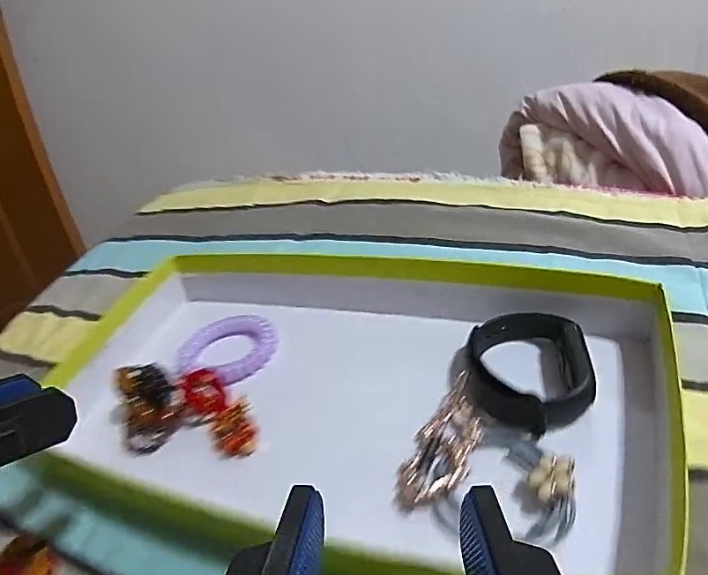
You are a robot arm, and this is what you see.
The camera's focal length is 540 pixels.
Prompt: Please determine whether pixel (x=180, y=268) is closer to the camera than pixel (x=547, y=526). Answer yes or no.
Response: no

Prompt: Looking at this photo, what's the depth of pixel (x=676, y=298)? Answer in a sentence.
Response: The depth is 257 mm.

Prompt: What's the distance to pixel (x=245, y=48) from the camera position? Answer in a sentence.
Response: I'd estimate 1160 mm.

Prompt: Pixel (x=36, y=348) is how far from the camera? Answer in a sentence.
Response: Its depth is about 327 mm.

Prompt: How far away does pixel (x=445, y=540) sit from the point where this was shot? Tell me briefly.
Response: Close to 170 mm.

